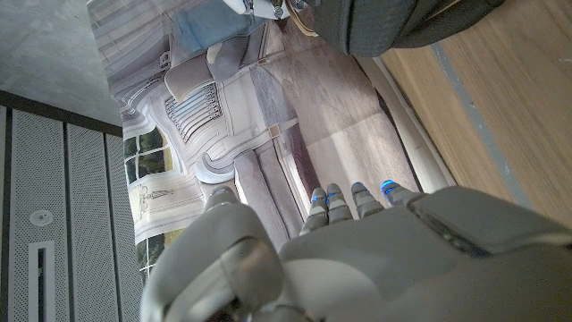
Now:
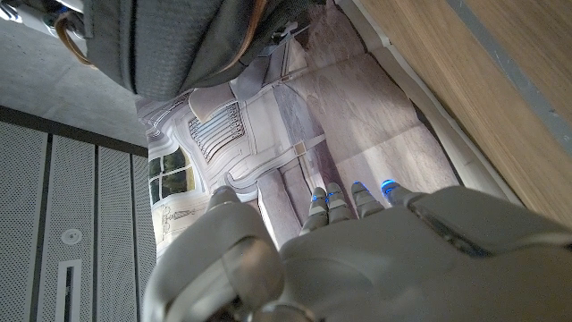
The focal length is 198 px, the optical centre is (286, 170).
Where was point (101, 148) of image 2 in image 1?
[70, 125]
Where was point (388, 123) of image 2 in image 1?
[354, 110]
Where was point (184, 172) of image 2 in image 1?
[161, 152]
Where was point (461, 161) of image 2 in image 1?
[412, 145]
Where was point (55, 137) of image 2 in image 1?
[15, 111]
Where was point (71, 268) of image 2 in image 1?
[42, 250]
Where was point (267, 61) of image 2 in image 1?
[246, 42]
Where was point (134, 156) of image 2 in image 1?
[107, 134]
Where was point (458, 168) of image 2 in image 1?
[409, 152]
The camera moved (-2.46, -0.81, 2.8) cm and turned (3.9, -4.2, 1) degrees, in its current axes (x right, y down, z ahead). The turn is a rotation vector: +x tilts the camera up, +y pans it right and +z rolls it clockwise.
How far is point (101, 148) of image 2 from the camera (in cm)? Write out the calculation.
Same point in image 1: (70, 125)
Lens distortion: small
Corrected for the turn = (70, 125) rotated by (-3.9, 4.2, -1) degrees = (101, 145)
Parallax in y = 145 - 148 = -3 px, too small to triangulate
Estimated depth ≈ 122.8 cm
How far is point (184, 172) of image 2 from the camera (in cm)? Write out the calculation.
Same point in image 1: (161, 152)
Lens distortion: small
Corrected for the turn = (161, 152) rotated by (-3.9, 4.2, -1) degrees = (181, 168)
Parallax in y = 168 - 172 = -4 px, too small to triangulate
Estimated depth ≈ 71.0 cm
